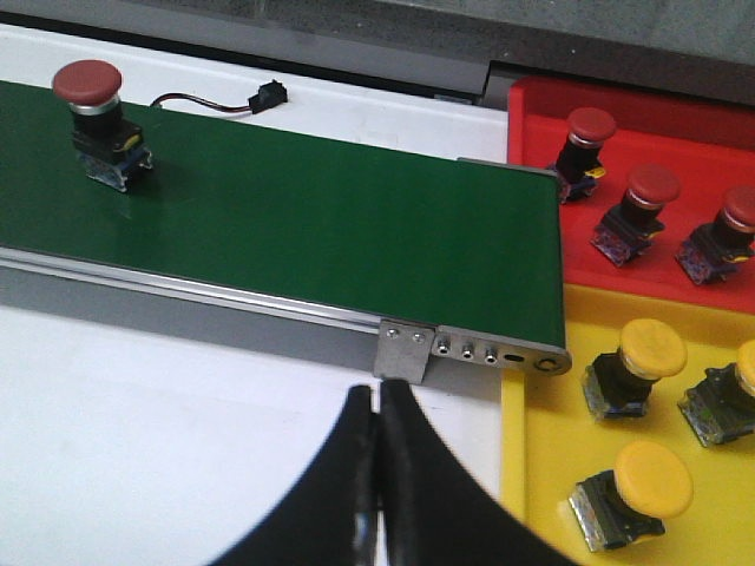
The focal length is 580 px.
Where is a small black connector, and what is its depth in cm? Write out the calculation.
Pixel: (271, 94)
Edge pixels: (249, 104), (284, 88)
Apparent size = √((284 - 249)² + (104 - 88)²) = 38 px
Actual size ≈ 3.8 cm
Depth = focal length · actual size / apparent size = 580 · 3.8 / 38 = 58.0 cm
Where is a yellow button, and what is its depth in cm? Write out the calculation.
Pixel: (654, 480)
Edge pixels: (642, 513), (664, 447)
Apparent size = √((664 - 642)² + (513 - 447)²) = 70 px
Actual size ≈ 3.5 cm
Depth = focal length · actual size / apparent size = 580 · 3.5 / 70 = 29.0 cm
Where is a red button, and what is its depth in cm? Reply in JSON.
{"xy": [85, 83], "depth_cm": 33.4}
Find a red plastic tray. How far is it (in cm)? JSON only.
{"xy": [703, 140], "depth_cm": 57.8}
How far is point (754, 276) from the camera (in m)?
0.469
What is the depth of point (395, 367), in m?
0.379
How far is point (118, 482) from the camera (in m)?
0.340
